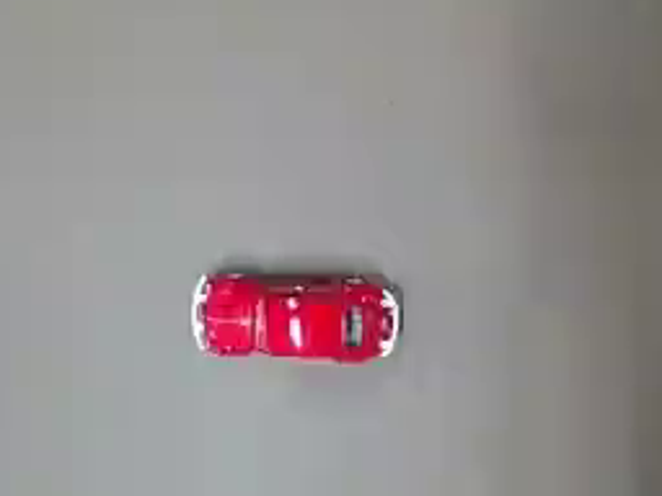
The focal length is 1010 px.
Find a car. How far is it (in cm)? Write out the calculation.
Location: (296, 321)
Edge pixels: (192, 313), (399, 319)
Apparent size = √((399 - 192)² + (319 - 313)²) = 207 px
Actual size ≈ 11.9 cm
Distance from the camera = focal length · actual size / apparent size = 1010 · 11.9 / 207 = 58.1 cm
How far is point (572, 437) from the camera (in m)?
0.593
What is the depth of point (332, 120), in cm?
57.1
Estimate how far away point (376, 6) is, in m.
0.562
